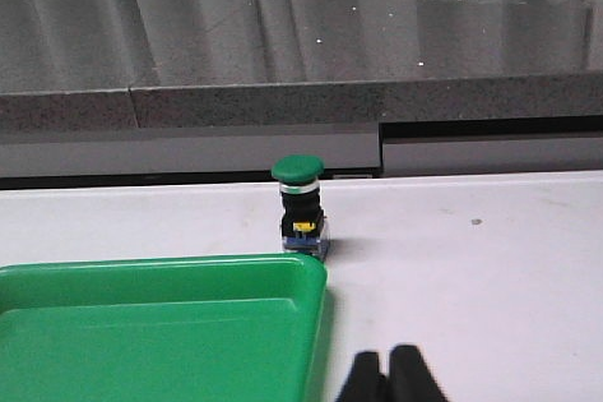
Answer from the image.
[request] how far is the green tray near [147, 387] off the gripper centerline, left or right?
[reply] left by 14.2 centimetres
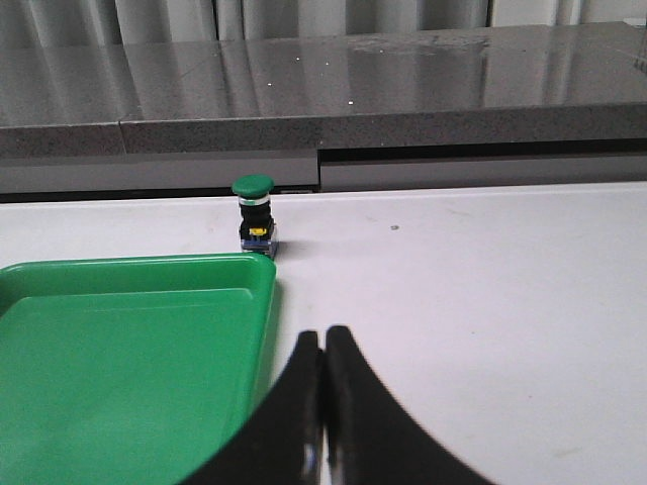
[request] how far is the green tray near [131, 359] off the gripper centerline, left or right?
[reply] left by 14.4 centimetres
